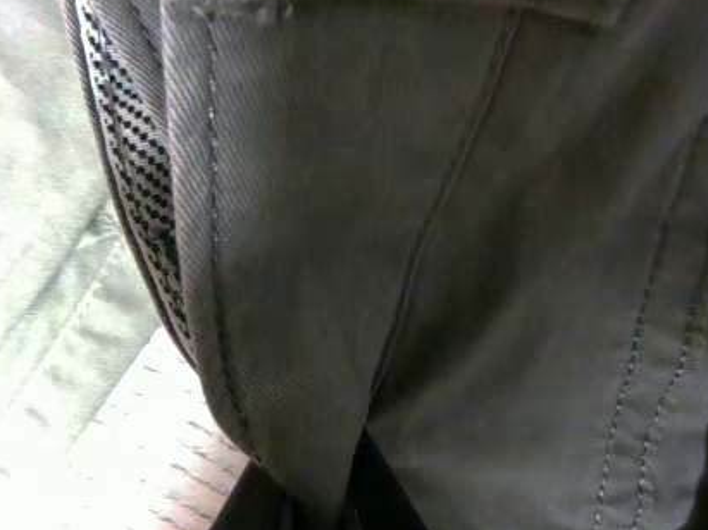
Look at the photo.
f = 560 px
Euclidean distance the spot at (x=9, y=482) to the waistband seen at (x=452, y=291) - 11 centimetres.
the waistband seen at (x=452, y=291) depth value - 11 centimetres.
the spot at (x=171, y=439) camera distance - 13 centimetres.
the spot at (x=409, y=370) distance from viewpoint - 11 centimetres.
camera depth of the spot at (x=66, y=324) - 11 centimetres.
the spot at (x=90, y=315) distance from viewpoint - 11 centimetres.
